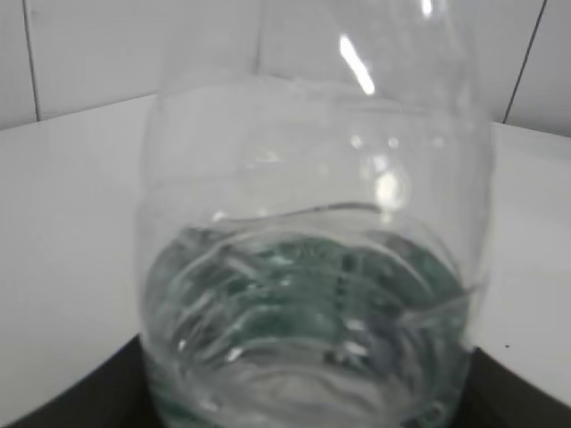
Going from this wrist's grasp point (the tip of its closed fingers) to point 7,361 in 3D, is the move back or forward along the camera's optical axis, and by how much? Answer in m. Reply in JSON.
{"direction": "forward", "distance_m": 0.054}

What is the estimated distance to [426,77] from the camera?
0.62 meters

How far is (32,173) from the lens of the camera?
1.041 ft

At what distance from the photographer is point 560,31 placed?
0.59 m

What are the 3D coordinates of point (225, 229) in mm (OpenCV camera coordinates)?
(-38, 19, 278)

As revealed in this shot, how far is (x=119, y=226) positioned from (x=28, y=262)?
5.4 centimetres

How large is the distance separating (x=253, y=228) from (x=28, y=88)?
10.52 inches

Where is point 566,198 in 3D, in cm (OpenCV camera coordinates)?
(24.9, -0.1, 39.3)

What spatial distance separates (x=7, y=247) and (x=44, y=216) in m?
0.04

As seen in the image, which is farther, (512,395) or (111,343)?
(111,343)

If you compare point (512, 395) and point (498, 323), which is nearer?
point (512, 395)

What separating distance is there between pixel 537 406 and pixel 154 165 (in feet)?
1.08

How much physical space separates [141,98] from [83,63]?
8.2 centimetres

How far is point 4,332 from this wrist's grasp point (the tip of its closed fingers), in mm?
140

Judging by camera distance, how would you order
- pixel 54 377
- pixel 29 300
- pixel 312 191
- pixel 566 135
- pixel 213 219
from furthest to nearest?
pixel 566 135 > pixel 312 191 > pixel 213 219 > pixel 29 300 > pixel 54 377

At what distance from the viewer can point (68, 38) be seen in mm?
418

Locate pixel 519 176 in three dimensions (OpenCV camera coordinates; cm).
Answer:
(22.6, -2.1, 42.8)

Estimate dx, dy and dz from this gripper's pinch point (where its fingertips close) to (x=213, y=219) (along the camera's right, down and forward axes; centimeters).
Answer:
(-5.1, -2.2, 17.2)

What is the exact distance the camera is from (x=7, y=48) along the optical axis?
1.210ft

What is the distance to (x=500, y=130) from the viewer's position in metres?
0.57

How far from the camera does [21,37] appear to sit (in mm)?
377

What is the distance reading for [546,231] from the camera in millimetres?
331

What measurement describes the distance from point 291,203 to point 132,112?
0.24 metres

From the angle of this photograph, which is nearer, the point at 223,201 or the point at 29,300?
the point at 29,300

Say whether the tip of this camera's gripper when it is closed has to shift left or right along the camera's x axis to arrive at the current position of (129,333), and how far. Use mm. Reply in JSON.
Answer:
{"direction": "left", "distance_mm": 71}

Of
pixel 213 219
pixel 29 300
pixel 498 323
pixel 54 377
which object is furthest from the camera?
pixel 213 219

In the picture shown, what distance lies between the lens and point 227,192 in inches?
13.00
